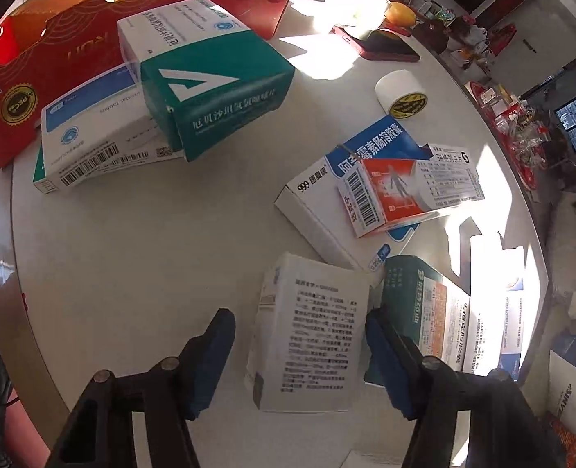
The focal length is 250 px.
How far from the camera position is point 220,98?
0.282ft

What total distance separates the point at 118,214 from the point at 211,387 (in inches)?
4.33

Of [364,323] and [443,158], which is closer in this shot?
[364,323]

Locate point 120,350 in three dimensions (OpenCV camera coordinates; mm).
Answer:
(-93, 61, 104)

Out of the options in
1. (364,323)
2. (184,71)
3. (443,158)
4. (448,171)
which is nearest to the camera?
(184,71)

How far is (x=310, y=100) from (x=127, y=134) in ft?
0.489

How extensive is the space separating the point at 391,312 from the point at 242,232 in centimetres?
9.3

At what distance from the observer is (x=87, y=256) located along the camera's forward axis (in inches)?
4.39

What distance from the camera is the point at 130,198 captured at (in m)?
0.128

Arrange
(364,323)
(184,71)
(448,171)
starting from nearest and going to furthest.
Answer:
(184,71)
(364,323)
(448,171)

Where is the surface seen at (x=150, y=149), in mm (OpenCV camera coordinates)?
(-80, -50, 124)

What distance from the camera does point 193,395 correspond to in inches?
2.35

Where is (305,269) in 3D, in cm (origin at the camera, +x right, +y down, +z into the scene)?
(0.7, 1.4, 10.1)

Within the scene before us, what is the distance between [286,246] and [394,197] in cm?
6.8

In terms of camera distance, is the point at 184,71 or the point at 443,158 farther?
the point at 443,158

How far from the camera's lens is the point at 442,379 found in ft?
0.197

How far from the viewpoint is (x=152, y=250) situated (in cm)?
12.6

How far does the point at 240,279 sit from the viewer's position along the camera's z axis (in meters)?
0.136

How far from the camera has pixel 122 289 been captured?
114 mm

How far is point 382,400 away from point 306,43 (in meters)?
0.345

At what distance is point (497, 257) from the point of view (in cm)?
16.8

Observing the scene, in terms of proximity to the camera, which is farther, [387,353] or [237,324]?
[237,324]

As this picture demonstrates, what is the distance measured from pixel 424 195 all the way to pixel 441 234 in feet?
0.320
